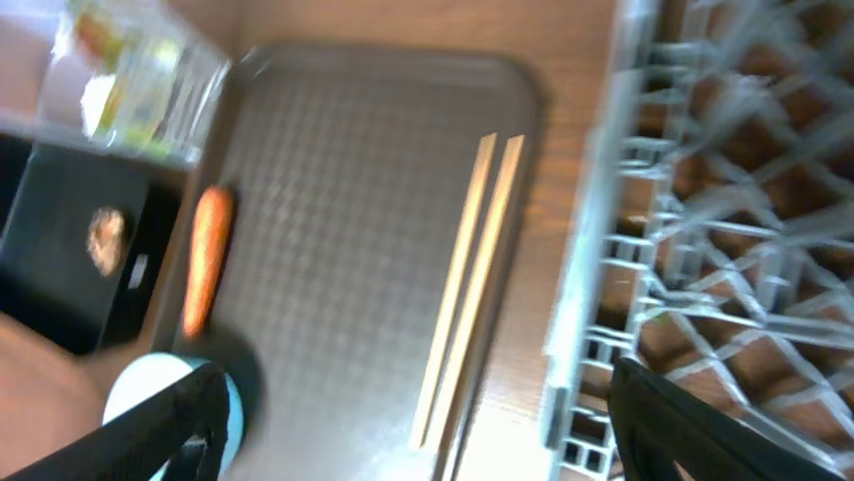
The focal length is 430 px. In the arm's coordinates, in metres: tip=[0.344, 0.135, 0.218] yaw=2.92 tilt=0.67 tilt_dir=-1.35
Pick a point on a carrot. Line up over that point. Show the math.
Carrot: pixel (215, 209)
Where the gripper would land: (527, 337)
Gap right in the picture ≈ -0.262 m
Gap up in the picture ≈ 0.105 m
Picture right, in the arm's axes = (cos(yaw), sin(yaw)) = (cos(2.92), sin(2.92)) = (-0.976, 0.220)
Picture up, in the arm's axes = (-sin(yaw), cos(yaw)) = (-0.220, -0.976)
Move = gap right × picture right + gap up × picture up = -0.262 × (-0.976, 0.220) + 0.105 × (-0.220, -0.976) = (0.233, -0.160) m
New position = tip + move = (0.344, 0.135) + (0.233, -0.160) = (0.577, -0.025) m
Distance to move = √(0.233² + (-0.160)²) = 0.283 m
Lined up to begin with (within 0.02 m)? 0.283 ≥ 0.02, so no
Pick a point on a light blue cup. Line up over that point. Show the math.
Light blue cup: pixel (152, 373)
Where the gripper would land: (527, 337)
Gap right in the picture ≈ -0.297 m
Gap up in the picture ≈ -0.035 m
Picture right, in the arm's axes = (cos(yaw), sin(yaw)) = (cos(2.92), sin(2.92)) = (-0.976, 0.220)
Picture up, in the arm's axes = (-sin(yaw), cos(yaw)) = (-0.220, -0.976)
Move = gap right × picture right + gap up × picture up = -0.297 × (-0.976, 0.220) + (-0.035) × (-0.220, -0.976) = (0.298, -0.031) m
New position = tip + move = (0.344, 0.135) + (0.298, -0.031) = (0.642, 0.104) m
Distance to move = √(0.298² + (-0.031)²) = 0.300 m
Lined up to begin with (within 0.02 m)? 0.300 ≥ 0.02, so no
